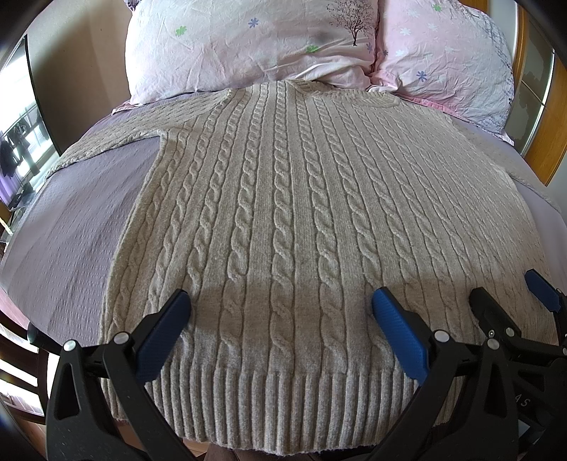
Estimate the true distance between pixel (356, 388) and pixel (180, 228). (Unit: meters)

0.140 metres.

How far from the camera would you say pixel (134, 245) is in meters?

0.124 metres.

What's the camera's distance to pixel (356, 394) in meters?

0.076 metres.

